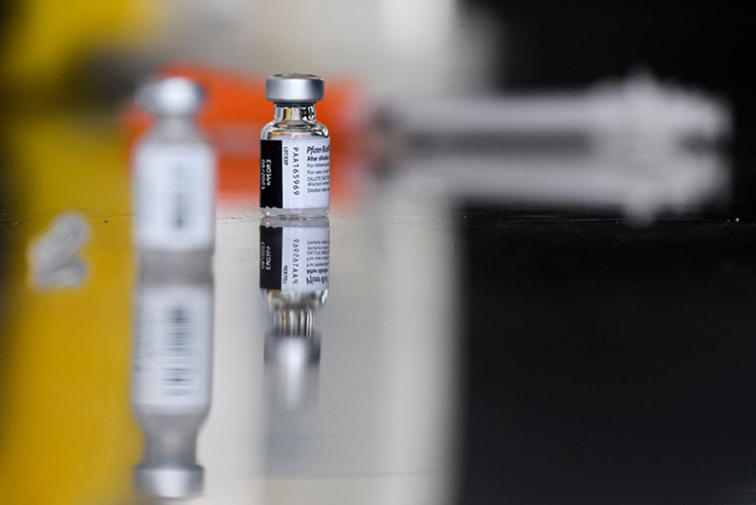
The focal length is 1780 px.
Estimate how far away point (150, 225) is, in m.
0.371
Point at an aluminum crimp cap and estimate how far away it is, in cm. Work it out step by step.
Position in the image: (172, 96)
Opposite edges: (138, 96), (204, 96)
Apparent size = 204 - 138 = 66 px
Physical size: about 1.4 cm
Depth = focal length * physical size / apparent size = 1780 * 1.4 / 66 = 37.8 cm
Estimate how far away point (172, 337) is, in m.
0.308
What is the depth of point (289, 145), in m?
0.428
